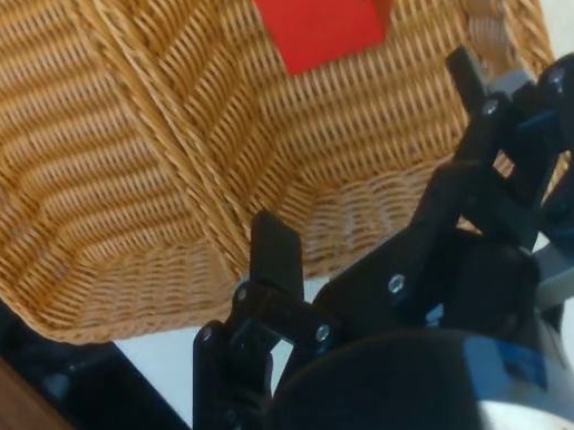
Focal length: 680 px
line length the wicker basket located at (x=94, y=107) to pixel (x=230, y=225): 12.5 centimeters.
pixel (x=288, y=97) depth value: 40.2 centimeters.
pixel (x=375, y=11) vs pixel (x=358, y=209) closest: Pixel (x=375, y=11).
